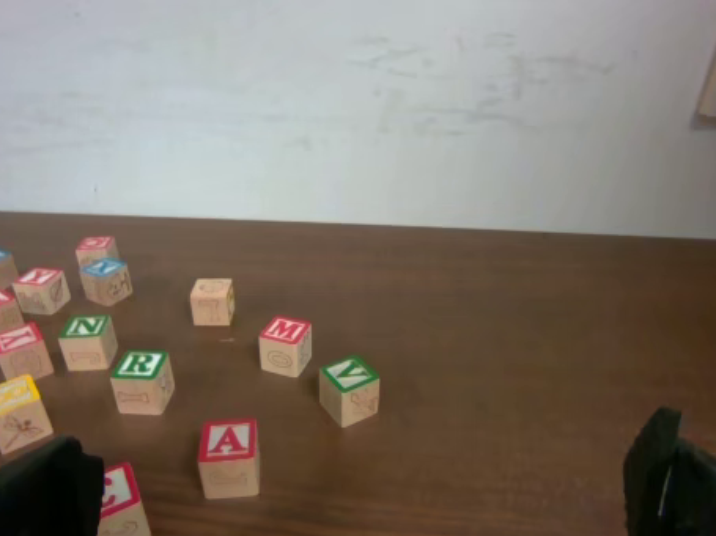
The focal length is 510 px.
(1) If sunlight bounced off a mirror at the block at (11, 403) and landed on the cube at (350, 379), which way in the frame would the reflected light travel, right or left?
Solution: right
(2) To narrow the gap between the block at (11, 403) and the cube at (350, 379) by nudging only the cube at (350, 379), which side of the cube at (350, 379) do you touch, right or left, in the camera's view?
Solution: right
